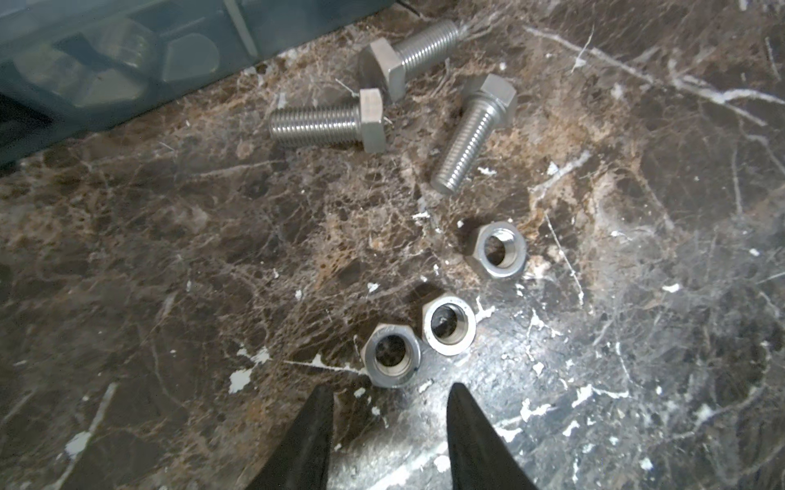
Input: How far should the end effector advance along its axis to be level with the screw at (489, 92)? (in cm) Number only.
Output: 7.3
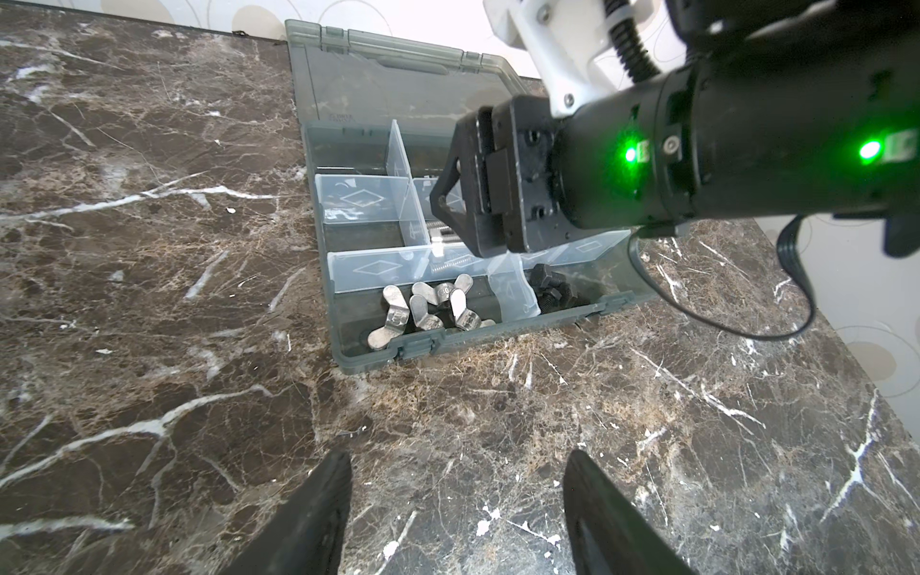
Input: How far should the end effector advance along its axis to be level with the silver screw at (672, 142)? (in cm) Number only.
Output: 6.2
